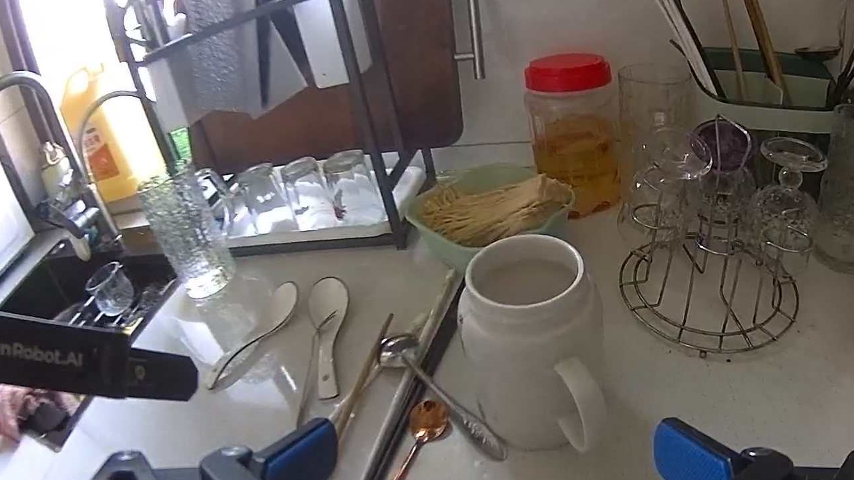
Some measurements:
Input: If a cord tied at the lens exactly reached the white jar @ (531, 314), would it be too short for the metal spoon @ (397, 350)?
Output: Yes.
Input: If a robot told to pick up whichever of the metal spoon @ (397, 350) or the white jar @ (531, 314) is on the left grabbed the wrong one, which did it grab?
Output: The white jar.
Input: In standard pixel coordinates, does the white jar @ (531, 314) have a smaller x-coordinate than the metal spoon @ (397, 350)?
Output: No.
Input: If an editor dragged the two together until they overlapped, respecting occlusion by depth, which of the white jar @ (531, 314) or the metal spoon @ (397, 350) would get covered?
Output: The metal spoon.
